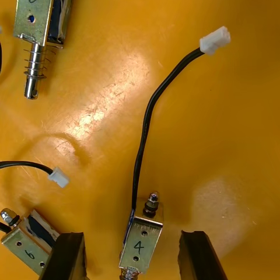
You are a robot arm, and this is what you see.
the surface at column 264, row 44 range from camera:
8.8 cm
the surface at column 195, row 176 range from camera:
10.7 cm
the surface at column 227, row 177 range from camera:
10.6 cm
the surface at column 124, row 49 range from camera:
9.3 cm
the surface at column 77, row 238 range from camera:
9.7 cm
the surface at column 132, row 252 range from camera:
10.5 cm
